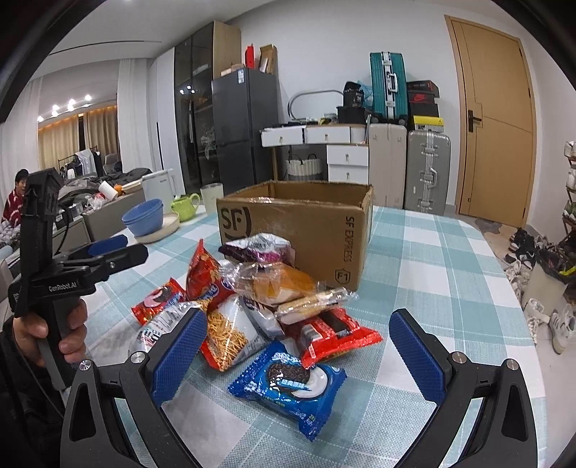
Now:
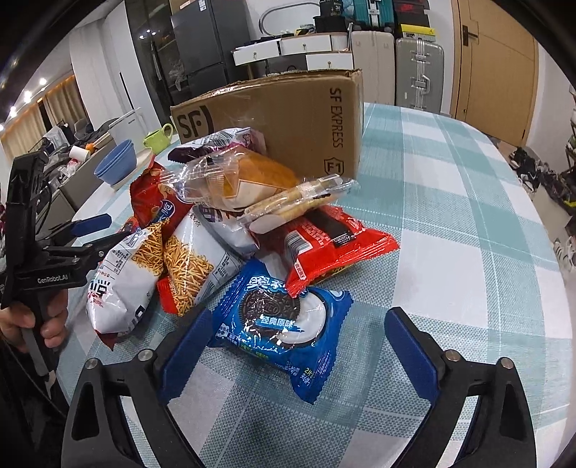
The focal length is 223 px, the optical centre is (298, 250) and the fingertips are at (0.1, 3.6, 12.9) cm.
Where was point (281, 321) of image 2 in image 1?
[296, 384]
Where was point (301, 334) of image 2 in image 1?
[309, 392]
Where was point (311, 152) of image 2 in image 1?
[326, 262]
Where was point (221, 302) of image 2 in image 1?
[250, 367]
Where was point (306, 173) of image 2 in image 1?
[320, 278]
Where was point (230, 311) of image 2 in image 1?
[258, 373]
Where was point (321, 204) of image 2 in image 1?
[331, 308]
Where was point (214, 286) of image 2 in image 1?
[245, 355]
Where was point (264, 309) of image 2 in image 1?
[283, 374]
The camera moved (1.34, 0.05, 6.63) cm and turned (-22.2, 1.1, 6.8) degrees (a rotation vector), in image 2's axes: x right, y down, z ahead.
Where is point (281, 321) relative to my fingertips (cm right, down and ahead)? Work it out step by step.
Match in image 1: (296, 384)
Lens distortion: too large to triangulate
Estimated depth ≈ 12.1 cm
Right of the camera = (x − centre x) × depth ÷ focal length = (281 − 298) × 12.1 ÷ 223 = -0.9 cm
Down from the camera = (y − centre y) × depth ÷ focal length = (321 − 250) × 12.1 ÷ 223 = 3.9 cm
Offset = (right, down, depth) − fingertips = (-0.9, 3.9, 12.1) − (0.1, 3.6, 12.9) = (-1.0, 0.3, -0.8) cm
Between the fingers? yes
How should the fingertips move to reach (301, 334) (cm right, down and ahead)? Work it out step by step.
Match in image 1: (309, 392)
Lens distortion: too large to triangulate
Estimated depth ≈ 11.4 cm
Right of the camera ≈ 0.2 cm
Down from the camera ≈ 4.5 cm
Offset = (right, down, depth) − fingertips = (0.2, 4.5, 11.4) − (0.1, 3.6, 12.9) = (0.1, 0.9, -1.5) cm
Between the fingers? yes
